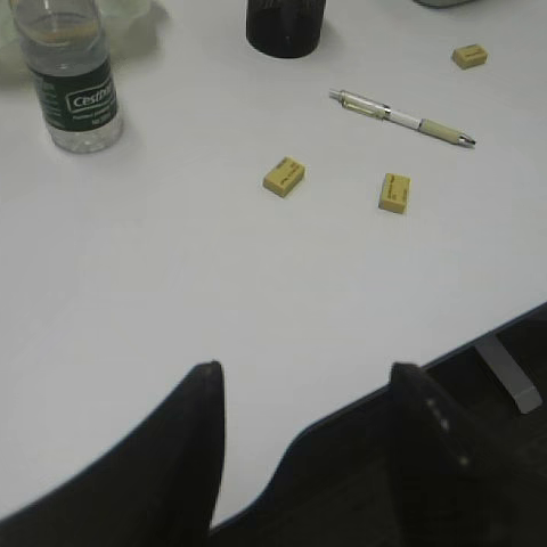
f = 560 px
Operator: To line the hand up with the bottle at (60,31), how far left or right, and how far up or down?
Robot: Before approaching the bottle at (60,31), the arm must first move 15.8 cm to the left and 7.8 cm up.
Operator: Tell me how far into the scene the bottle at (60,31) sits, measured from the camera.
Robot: The estimated depth of the bottle at (60,31) from the camera is 37.4 cm.
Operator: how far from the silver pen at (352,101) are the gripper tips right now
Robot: The straight-line distance between the gripper tips and the silver pen at (352,101) is 44.4 cm.
